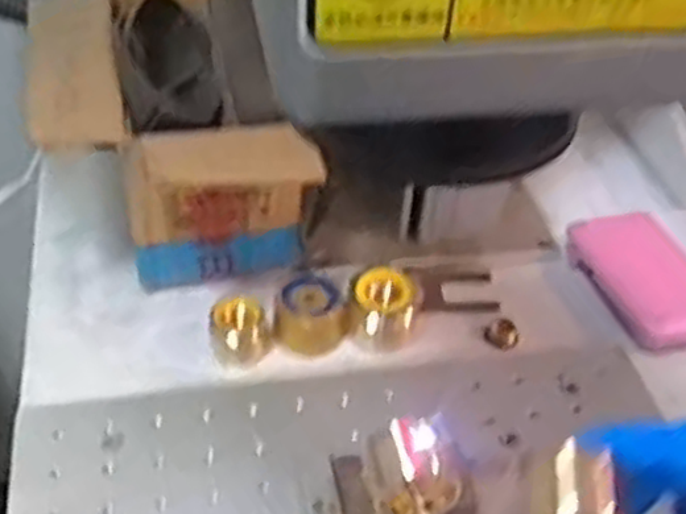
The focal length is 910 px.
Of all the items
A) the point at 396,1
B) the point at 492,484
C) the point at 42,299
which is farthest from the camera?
the point at 42,299

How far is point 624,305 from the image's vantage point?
0.560m

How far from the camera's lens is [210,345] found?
0.525 metres

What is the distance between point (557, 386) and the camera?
1.680 feet

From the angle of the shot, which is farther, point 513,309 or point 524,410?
point 513,309

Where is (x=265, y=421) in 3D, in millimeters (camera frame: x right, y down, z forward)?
(-41, 87, 485)

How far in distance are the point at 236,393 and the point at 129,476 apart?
0.241ft

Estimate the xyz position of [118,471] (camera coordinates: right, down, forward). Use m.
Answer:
(-0.113, 0.107, 0.457)

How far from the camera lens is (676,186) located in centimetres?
65.8

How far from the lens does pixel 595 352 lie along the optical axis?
21.30 inches

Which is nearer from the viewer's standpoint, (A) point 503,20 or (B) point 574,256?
(A) point 503,20

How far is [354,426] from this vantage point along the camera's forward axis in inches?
19.04

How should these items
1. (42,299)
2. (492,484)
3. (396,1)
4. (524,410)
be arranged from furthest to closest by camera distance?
(42,299) > (524,410) > (492,484) > (396,1)

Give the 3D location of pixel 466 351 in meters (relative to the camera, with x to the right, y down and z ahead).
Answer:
(0.072, 0.055, 0.537)

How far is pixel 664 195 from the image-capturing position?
0.669m

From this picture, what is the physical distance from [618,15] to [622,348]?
38.8 cm

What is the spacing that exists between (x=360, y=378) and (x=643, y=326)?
178 mm

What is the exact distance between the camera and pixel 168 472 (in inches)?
18.09

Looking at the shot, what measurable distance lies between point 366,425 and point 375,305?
73 mm

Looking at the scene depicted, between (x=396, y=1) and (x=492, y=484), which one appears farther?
(x=492, y=484)

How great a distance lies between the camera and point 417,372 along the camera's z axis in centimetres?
52.1

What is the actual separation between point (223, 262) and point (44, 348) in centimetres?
11.6

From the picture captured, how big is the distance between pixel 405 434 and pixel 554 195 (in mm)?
279
